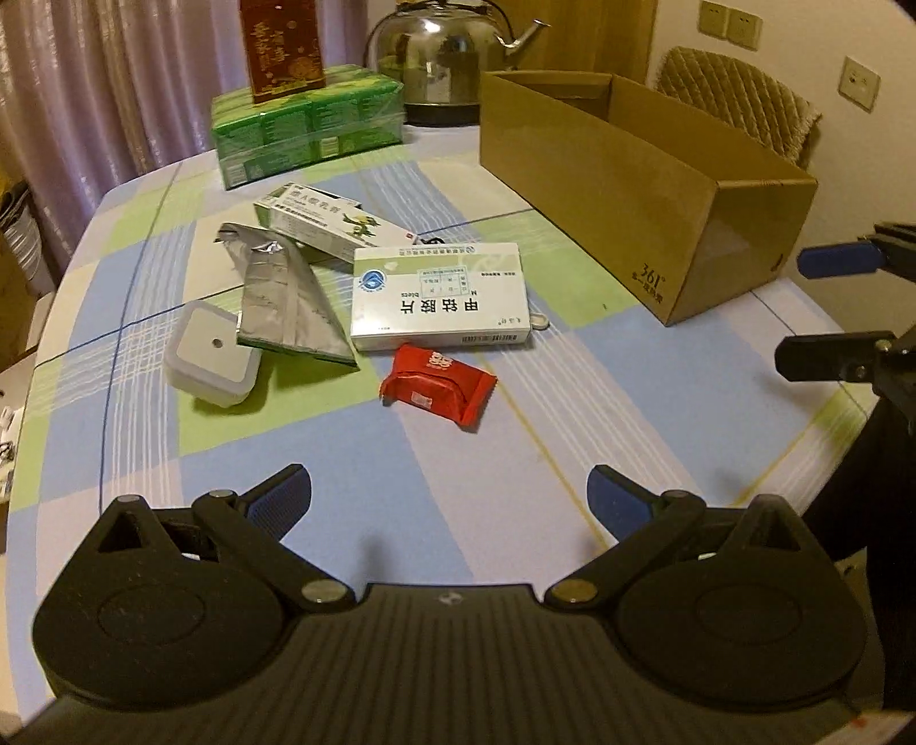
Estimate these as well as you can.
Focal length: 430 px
Not the pixel distance, the real one: how far is the small white container at [212, 352] from the white medicine box at [438, 295] in cm? Answer in JSON.

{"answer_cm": 15.2}

the depth at the green wrapped pack in cm? Answer in JSON.

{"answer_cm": 46.7}

From the camera's point of view, which is nearer: the foil pouch or the steel kettle? Answer in JSON.

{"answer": "foil pouch"}

real length of the white medicine box at [438, 295] in cm? Answer in JSON.

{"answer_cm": 11.8}

How long would the red foil snack packet be if I held it up to a ruler in cm? Answer in JSON.

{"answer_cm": 6.1}

